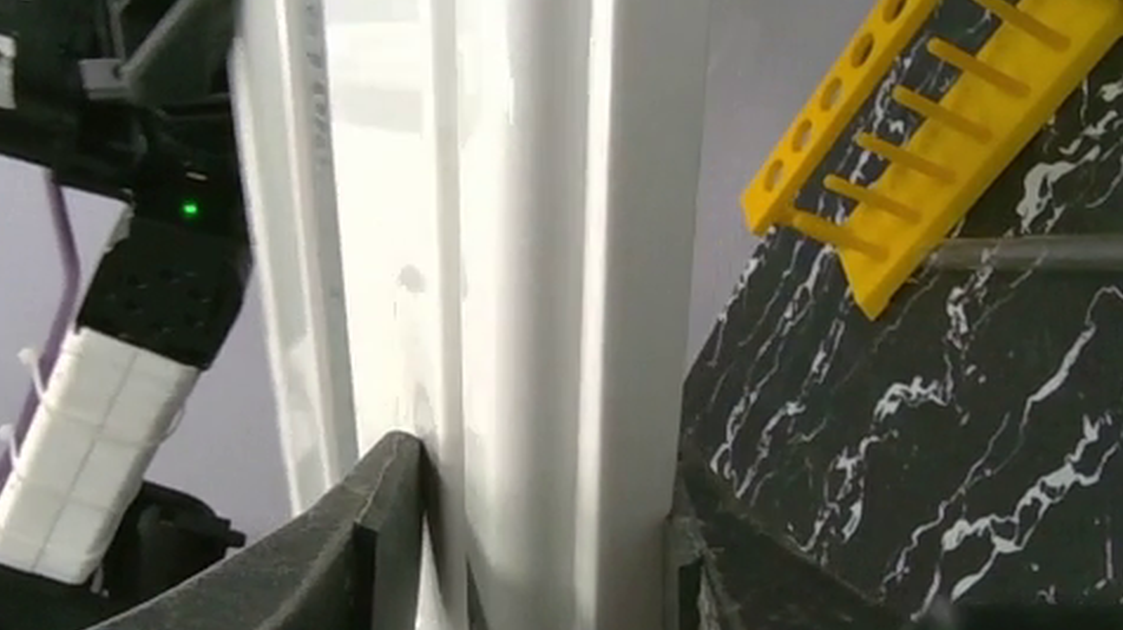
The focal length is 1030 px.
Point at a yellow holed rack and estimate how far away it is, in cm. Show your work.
Pixel: (1072, 15)
Endpoints: (847, 45), (1009, 160)
Size in pixels = sqrt((1009 - 847)^2 + (160 - 45)^2) = 199 px
True size ≈ 11.5 cm
Distance = focal length * true size / size in pixels = 1030 * 11.5 / 199 = 59.5 cm
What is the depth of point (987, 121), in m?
0.59
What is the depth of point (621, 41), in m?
0.10
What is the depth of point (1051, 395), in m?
0.51
